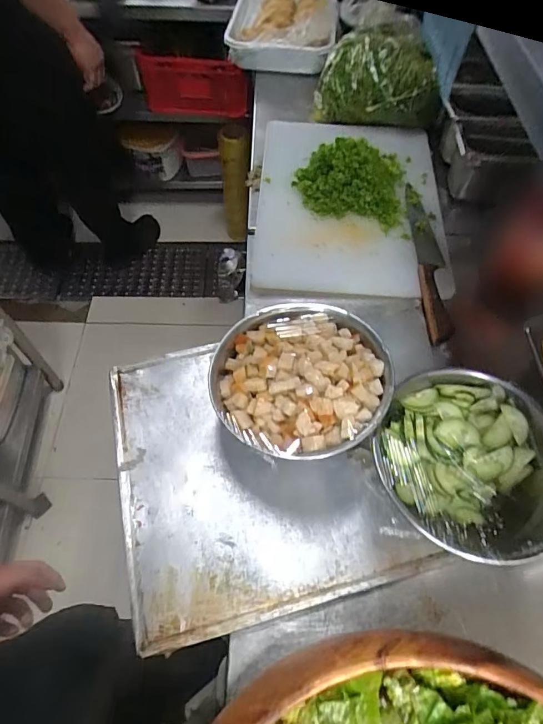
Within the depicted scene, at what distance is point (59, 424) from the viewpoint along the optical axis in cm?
148.1

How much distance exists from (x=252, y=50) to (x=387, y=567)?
1032 millimetres

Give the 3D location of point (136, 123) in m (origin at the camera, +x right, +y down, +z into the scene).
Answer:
(-0.514, -0.910, 1.686)

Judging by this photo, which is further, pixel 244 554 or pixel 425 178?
pixel 425 178

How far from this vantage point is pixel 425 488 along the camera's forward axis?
47.1cm

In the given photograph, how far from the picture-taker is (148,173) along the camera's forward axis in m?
1.93

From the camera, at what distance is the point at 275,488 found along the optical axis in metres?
0.51

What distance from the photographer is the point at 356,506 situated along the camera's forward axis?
1.646 feet

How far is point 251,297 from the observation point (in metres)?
0.68

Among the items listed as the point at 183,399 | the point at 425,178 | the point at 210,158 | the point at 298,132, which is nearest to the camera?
the point at 183,399

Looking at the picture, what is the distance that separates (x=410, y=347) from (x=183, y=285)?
146.2 centimetres

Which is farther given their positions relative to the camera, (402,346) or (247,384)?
(402,346)

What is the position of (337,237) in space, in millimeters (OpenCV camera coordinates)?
(104, -194, 689)

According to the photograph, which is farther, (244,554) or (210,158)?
(210,158)

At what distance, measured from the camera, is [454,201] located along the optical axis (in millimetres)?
762

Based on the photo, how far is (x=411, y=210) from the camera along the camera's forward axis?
0.72 m

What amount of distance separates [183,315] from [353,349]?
1.31 metres

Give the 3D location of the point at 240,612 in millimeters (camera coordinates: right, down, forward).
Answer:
(-31, 248, 438)

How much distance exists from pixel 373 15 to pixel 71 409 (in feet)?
4.55

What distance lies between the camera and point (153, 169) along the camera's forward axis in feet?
6.22

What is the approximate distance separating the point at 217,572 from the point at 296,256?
453 millimetres

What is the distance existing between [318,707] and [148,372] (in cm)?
39.9

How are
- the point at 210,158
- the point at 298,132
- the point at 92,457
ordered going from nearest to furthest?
the point at 298,132, the point at 92,457, the point at 210,158
